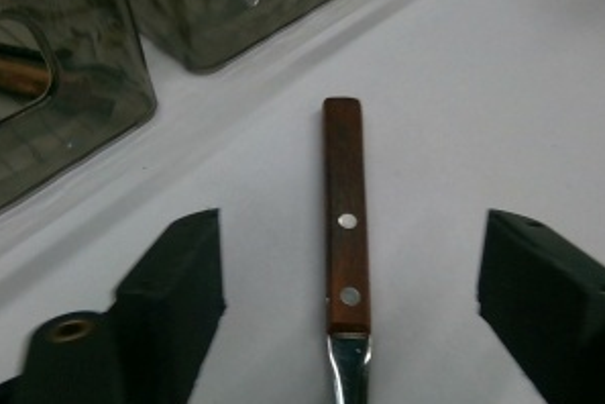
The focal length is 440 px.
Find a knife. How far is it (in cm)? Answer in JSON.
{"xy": [347, 288], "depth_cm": 13.5}
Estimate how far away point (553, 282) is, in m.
0.073
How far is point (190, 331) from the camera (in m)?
0.077
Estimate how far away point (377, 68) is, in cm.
20.8
